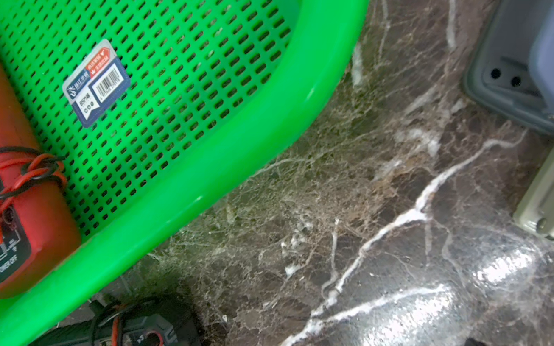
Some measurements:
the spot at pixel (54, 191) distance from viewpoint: 23.2cm
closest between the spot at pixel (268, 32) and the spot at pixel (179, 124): the spot at pixel (268, 32)
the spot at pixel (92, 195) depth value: 24.4cm
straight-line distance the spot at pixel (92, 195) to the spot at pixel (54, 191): 2.1cm
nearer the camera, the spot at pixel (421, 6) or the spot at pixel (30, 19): the spot at pixel (421, 6)
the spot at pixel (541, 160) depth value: 13.2cm
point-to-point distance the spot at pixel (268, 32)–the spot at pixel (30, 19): 18.8cm
